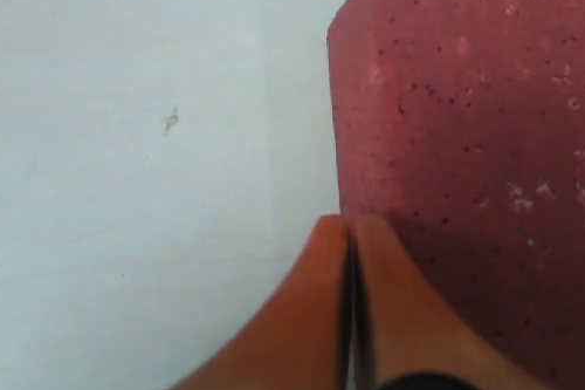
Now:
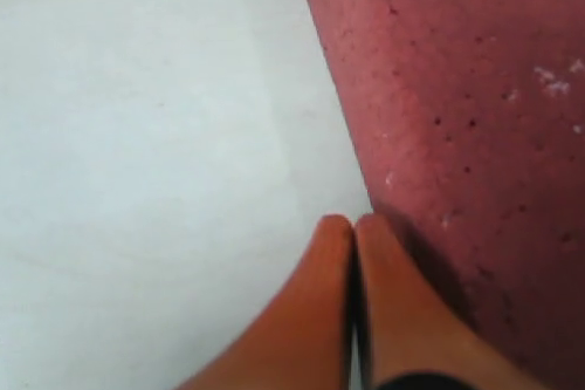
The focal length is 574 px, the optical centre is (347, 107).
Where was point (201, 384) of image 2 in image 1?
on the gripper
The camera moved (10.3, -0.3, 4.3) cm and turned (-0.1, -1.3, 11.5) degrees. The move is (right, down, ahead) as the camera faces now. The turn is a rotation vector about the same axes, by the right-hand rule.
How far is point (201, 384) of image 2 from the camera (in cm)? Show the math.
Match in image 1: it moves with the camera, so can't triangulate
Depth ≈ 6.3 cm
